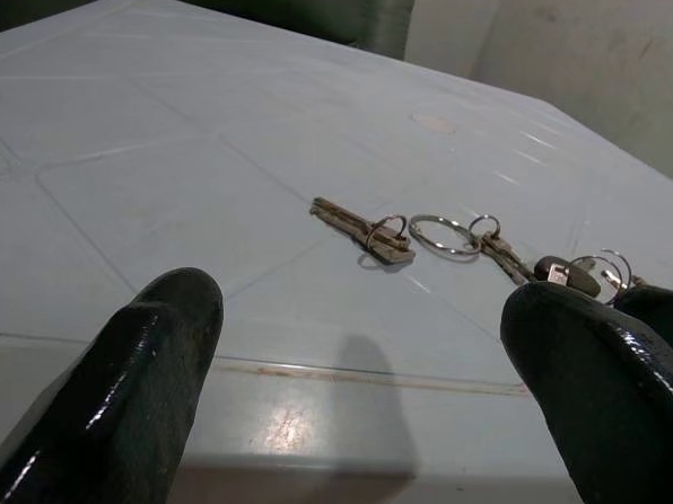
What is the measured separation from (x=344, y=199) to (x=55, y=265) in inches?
6.01

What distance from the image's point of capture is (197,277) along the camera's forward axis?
0.308 feet

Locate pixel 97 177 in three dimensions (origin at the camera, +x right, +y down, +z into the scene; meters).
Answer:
(-0.109, -0.034, 0.207)

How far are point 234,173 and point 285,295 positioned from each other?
10.4 cm

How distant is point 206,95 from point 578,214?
0.31 m

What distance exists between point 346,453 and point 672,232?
0.41m

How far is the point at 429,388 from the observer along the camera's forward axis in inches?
6.10

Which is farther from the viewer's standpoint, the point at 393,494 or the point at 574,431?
the point at 393,494

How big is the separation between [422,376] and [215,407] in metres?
0.07

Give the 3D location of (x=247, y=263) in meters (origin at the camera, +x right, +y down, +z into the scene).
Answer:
(-0.036, 0.005, 0.185)

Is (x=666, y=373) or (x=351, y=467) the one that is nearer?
(x=666, y=373)

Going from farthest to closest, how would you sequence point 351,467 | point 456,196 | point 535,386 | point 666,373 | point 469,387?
point 456,196 > point 469,387 > point 351,467 > point 535,386 > point 666,373

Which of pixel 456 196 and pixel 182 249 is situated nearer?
pixel 182 249

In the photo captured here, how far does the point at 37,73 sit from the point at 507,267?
1.033ft

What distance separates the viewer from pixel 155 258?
17.0 centimetres

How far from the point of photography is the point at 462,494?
0.425ft

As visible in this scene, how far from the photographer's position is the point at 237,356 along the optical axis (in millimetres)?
142

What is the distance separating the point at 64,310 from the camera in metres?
0.14

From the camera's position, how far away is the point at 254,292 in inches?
6.72

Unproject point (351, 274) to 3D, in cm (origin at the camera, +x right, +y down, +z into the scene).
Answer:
(0.7, 1.0, 20.1)

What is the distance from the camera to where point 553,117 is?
2.433 ft

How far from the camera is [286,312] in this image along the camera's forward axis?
6.54 inches

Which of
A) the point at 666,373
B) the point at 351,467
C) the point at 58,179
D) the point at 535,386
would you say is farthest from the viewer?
the point at 58,179
